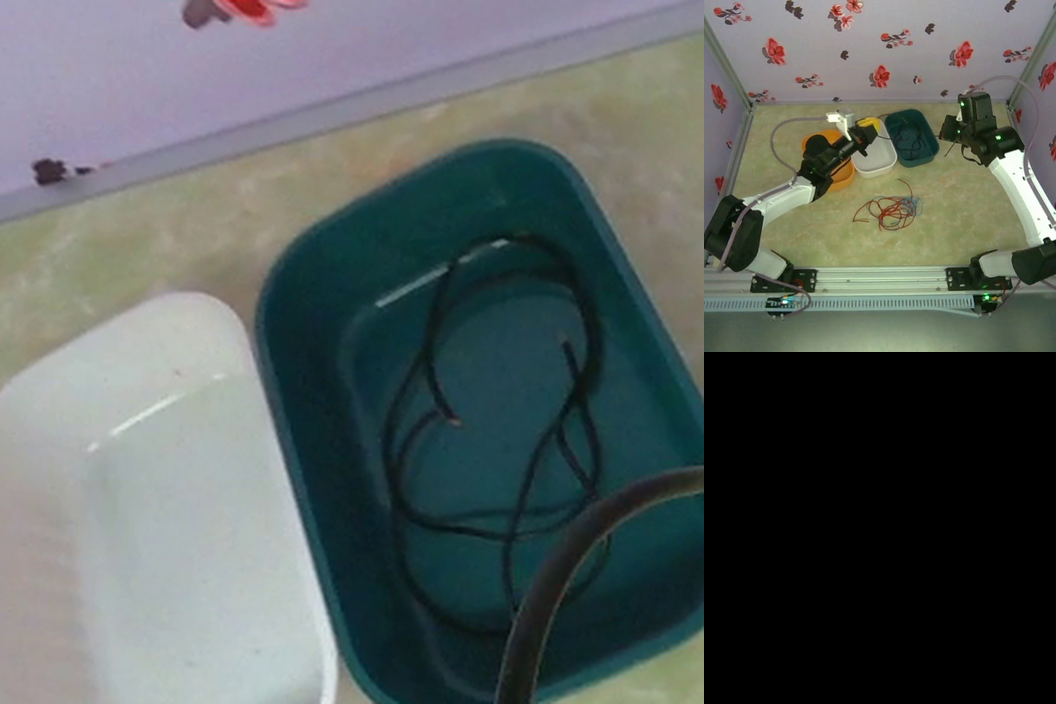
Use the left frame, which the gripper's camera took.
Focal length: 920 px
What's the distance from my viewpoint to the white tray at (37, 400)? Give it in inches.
19.5 in
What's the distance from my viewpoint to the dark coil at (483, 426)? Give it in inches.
17.0 in
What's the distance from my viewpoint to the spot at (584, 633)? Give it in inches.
14.5 in
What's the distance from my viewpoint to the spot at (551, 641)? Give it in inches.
14.8 in
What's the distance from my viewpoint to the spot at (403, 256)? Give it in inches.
18.4 in
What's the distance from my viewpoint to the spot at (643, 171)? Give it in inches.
18.1 in
